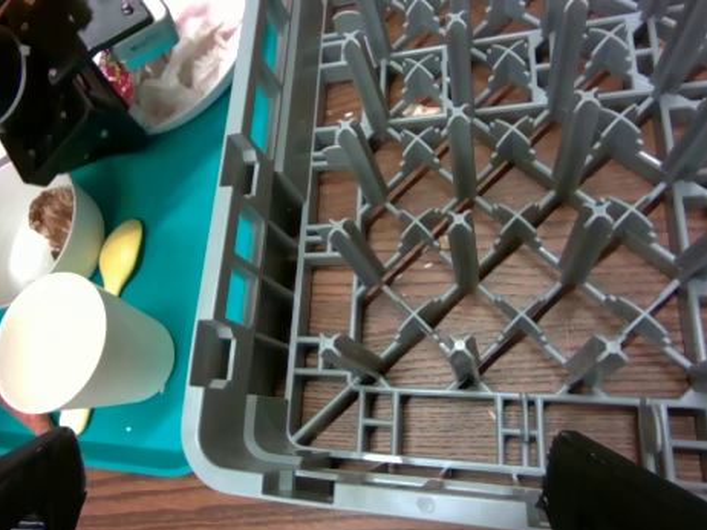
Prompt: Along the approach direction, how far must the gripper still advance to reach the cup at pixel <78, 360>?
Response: 14.7 centimetres

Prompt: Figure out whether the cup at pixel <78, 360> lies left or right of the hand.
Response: left

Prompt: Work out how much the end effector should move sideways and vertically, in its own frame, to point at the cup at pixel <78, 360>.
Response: 12.5 centimetres to the left, 8.0 centimetres down

